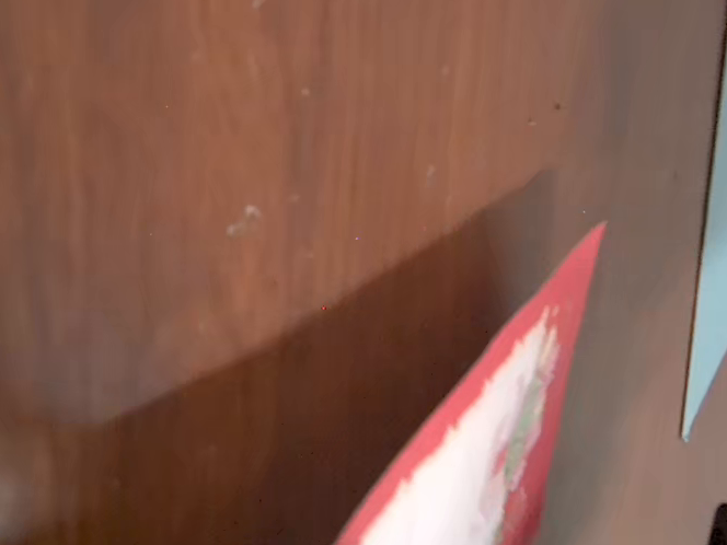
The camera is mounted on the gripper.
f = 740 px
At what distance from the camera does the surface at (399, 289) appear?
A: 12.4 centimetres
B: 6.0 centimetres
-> A
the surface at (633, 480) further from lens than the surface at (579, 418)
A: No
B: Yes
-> B
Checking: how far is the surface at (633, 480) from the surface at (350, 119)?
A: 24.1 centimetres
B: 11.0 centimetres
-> A
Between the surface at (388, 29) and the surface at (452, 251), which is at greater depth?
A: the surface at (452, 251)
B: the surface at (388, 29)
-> A
